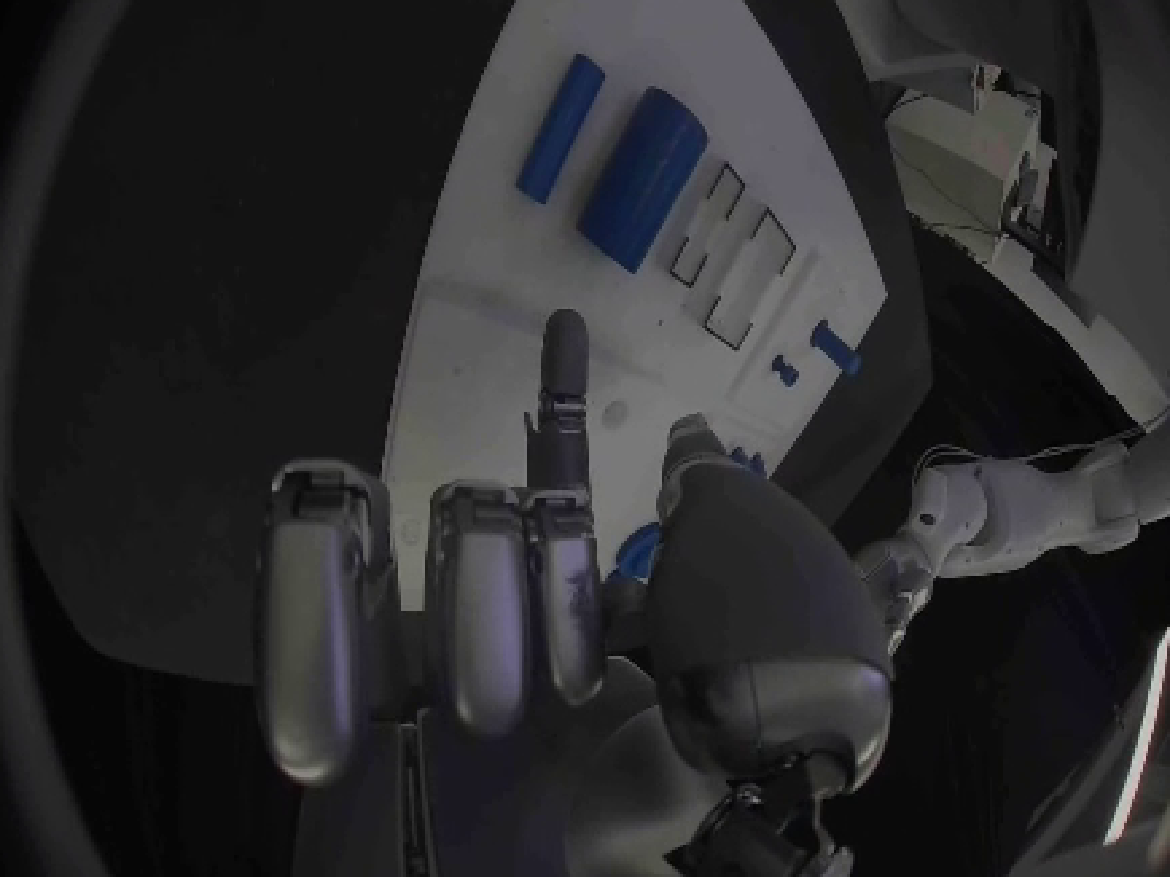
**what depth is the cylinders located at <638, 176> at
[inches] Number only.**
5.2

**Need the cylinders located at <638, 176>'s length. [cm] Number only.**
6.1

